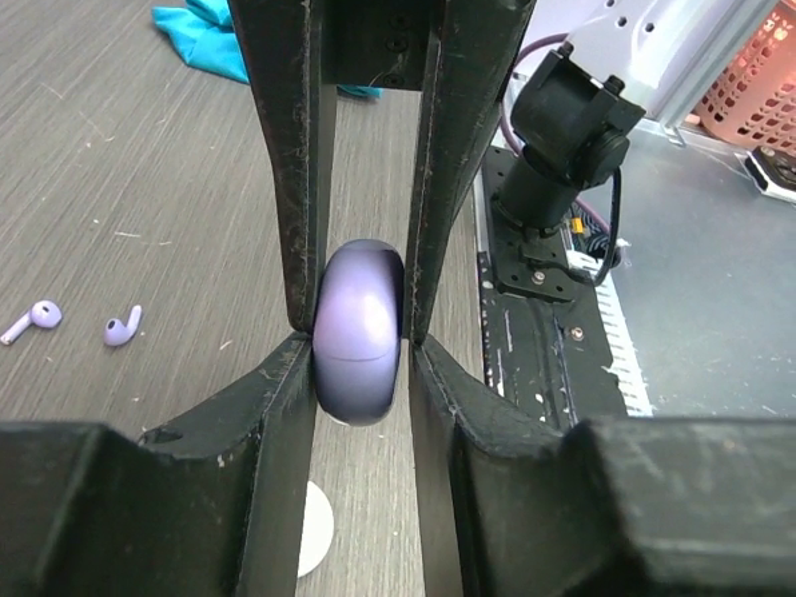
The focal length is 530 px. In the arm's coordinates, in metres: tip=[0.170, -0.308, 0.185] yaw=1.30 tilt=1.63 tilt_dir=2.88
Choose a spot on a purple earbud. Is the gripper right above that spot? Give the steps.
Purple earbud: pixel (118, 333)
Where the gripper would land: (360, 337)
Error right in the image ≈ -0.115 m
Error up in the image ≈ 0.094 m
Image right, in the arm's axes = (cos(yaw), sin(yaw)) = (cos(1.30), sin(1.30)) = (0.267, 0.964)
Image up, in the arm's axes = (-sin(yaw), cos(yaw)) = (-0.964, 0.267)
Move = error right * image right + error up * image up = -0.115 * (0.267, 0.964) + 0.094 * (-0.964, 0.267) = (-0.121, -0.086) m
Target = tip + move = (0.170, -0.308) + (-0.121, -0.086) = (0.049, -0.394) m
Length of the move = sqrt((-0.121)^2 + (-0.086)^2) = 0.148 m
Lined up (within 0.02 m)? 0.148 >= 0.02, so no
